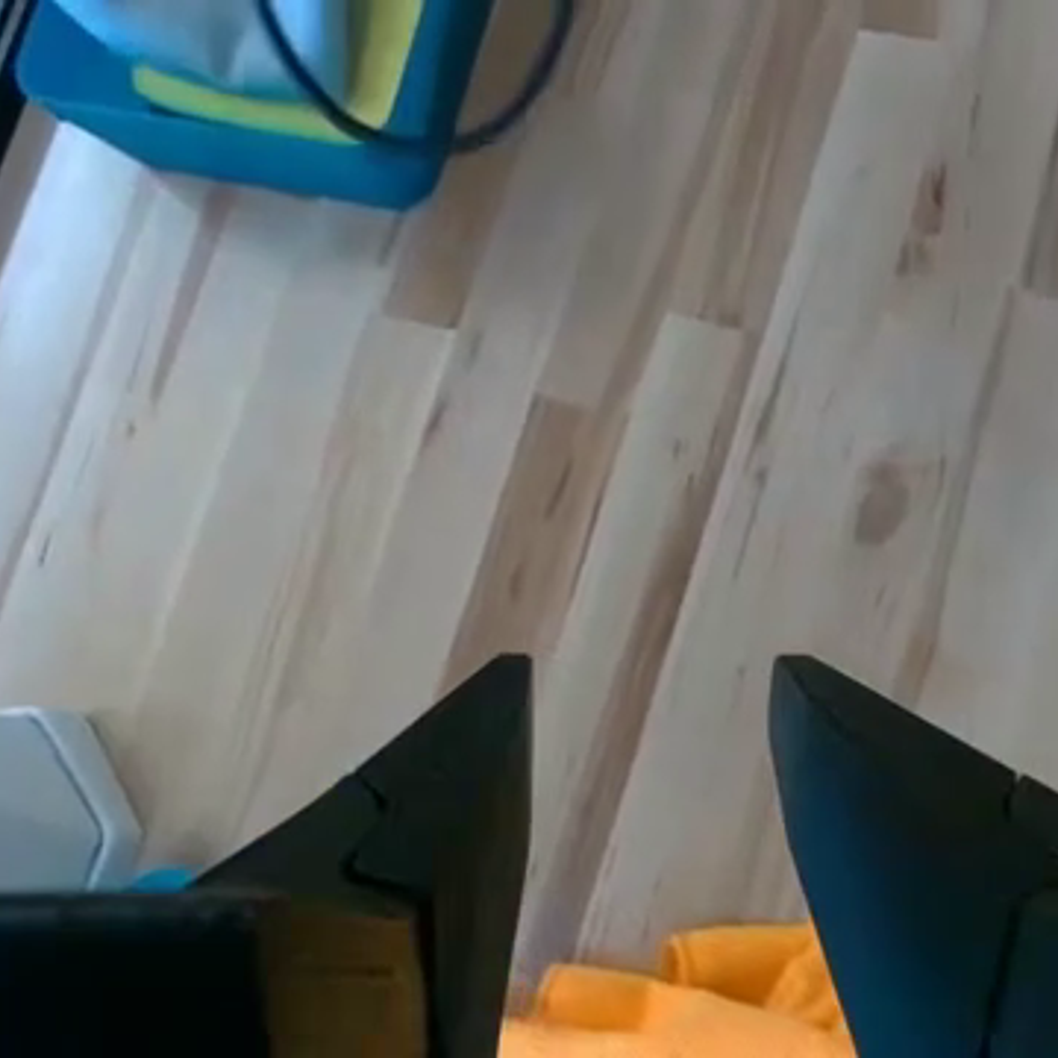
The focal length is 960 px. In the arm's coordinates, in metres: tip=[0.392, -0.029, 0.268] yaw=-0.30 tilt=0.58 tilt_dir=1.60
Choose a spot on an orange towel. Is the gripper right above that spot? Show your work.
Orange towel: at (733, 1000)
Spot straight below the gripper: (753, 718)
Offset right in the image ≈ -0.011 m
Offset up in the image ≈ -0.101 m
Image right, in the arm's axes = (cos(yaw), sin(yaw)) = (cos(-0.30), sin(-0.30)) = (0.955, -0.296)
Image up, in the arm's axes = (-sin(yaw), cos(yaw)) = (0.296, 0.955)
Move = offset right * image right + offset up * image up = -0.011 * (0.955, -0.296) + (-0.101) * (0.296, 0.955) = (-0.040, -0.093) m
Goal = tip + move = (0.392, -0.029) + (-0.040, -0.093) = (0.352, -0.122) m
Distance to move = sqrt((-0.040)^2 + (-0.093)^2) = 0.101 m
Lined up (within 0.02 m)? 0.101 >= 0.02, so no
